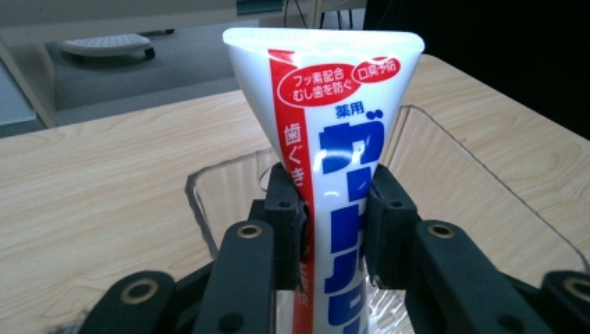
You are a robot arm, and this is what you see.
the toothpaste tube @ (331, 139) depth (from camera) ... 8cm.
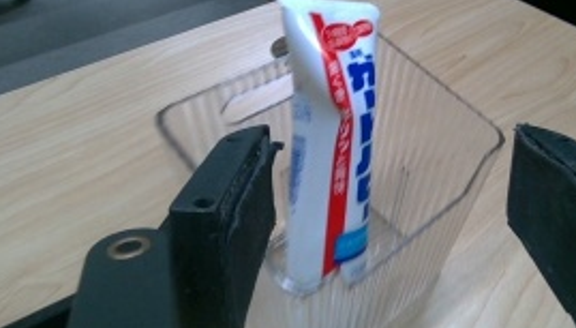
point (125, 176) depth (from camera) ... 31cm.
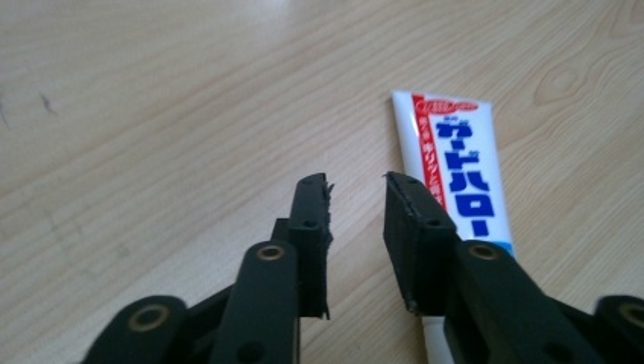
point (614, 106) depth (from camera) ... 21cm.
